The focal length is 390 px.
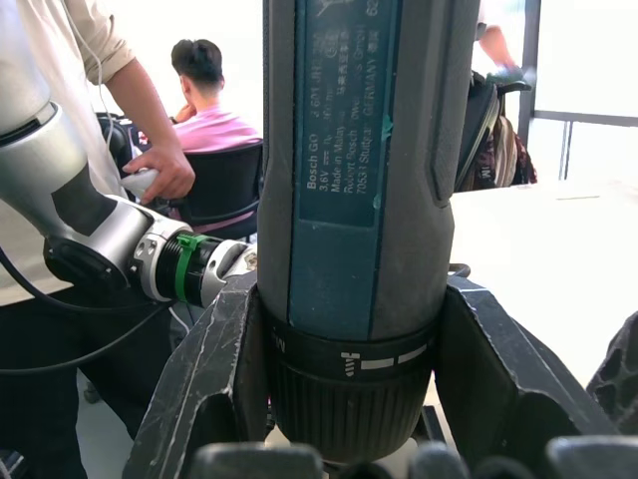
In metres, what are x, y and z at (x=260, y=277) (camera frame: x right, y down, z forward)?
(-0.011, 0.008, 0.076)

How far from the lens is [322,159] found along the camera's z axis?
0.204 feet

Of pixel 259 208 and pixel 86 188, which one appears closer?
pixel 259 208

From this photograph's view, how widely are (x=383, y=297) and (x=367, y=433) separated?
0.108 ft

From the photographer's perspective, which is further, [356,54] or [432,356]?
[432,356]

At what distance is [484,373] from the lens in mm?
63

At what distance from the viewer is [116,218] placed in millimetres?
290

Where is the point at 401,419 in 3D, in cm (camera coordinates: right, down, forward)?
(1.7, 3.9, 8.2)

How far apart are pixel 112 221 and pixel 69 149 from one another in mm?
57

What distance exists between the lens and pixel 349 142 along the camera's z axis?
0.061 m

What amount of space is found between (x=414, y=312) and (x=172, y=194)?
656mm

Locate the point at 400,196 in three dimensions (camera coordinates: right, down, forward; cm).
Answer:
(1.3, -0.6, 6.2)

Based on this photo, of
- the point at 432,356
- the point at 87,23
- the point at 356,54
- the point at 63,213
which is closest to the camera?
the point at 356,54

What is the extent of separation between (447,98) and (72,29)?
0.725 meters

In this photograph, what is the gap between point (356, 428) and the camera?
7.9cm

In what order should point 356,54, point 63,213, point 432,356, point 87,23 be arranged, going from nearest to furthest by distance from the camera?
point 356,54 → point 432,356 → point 63,213 → point 87,23

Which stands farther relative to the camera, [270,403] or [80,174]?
[80,174]

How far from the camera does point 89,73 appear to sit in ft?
2.115

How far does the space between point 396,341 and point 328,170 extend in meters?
0.033

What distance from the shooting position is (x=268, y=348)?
0.079 metres

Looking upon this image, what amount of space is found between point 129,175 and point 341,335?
678 mm

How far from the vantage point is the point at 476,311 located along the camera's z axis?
0.226ft

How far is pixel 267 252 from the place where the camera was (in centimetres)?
7.1
